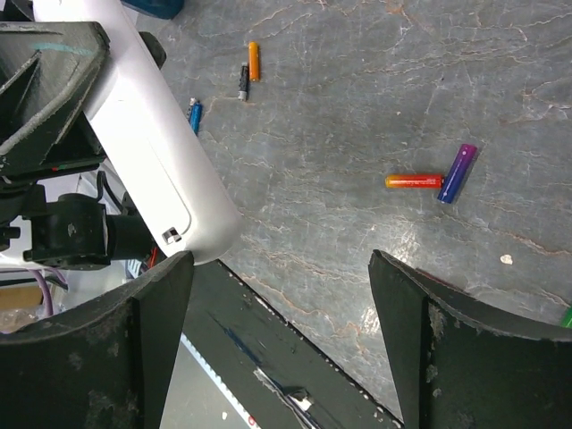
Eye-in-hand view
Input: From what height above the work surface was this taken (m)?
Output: It's 0.273 m up.
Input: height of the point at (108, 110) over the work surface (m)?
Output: Its height is 0.210 m.
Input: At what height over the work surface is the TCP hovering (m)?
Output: The tips are 0.159 m up.
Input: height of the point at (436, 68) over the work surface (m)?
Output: It's 0.000 m up.
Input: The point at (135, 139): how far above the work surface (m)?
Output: It's 0.204 m up.
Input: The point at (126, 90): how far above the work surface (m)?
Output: Its height is 0.209 m.
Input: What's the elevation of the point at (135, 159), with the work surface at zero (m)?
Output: It's 0.202 m up.
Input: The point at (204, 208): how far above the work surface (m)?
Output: Its height is 0.185 m.
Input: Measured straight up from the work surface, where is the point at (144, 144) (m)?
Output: Its height is 0.202 m.
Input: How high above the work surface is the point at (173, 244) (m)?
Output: It's 0.188 m up.
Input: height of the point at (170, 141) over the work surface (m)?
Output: Its height is 0.196 m.
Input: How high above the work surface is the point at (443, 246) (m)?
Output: Its height is 0.000 m.
